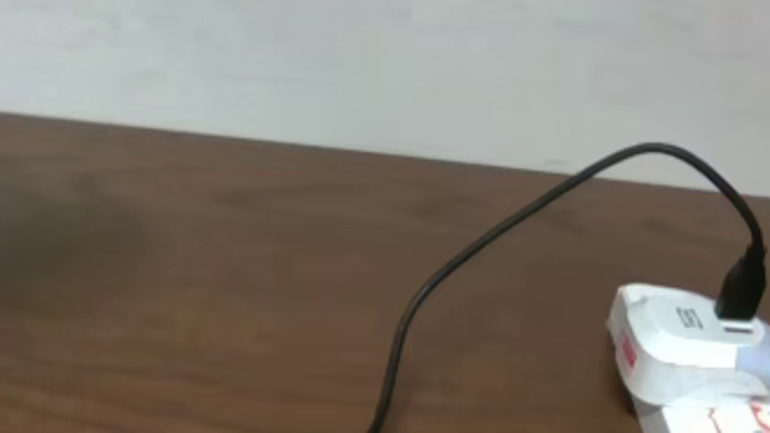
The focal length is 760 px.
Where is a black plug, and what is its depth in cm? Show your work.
Pixel: (743, 289)
Endpoints: (730, 320), (760, 246)
Apparent span = sqrt((760 - 730)^2 + (320 - 246)^2) = 80 px
Actual span ≈ 3.9 cm
Distance from the camera = focal length * actual span / apparent span = 760 * 3.9 / 80 = 37.0 cm
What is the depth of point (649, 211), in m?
0.565
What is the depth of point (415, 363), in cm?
38.6
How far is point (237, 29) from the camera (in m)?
0.549
